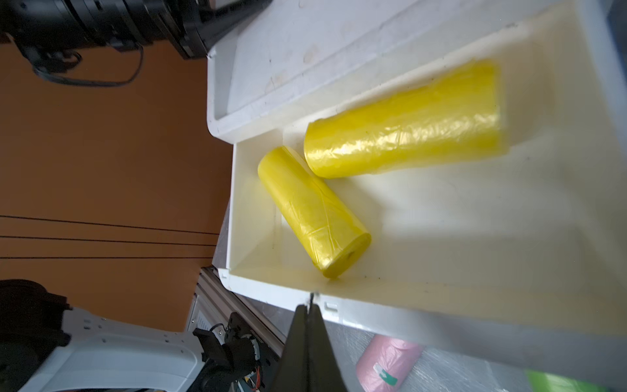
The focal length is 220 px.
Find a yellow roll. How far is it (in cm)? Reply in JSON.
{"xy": [334, 237], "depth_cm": 16.5}
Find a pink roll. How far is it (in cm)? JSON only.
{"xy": [390, 355], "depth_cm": 25.9}
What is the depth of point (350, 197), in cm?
20.6
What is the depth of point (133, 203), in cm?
53.7
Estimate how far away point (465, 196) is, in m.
0.148
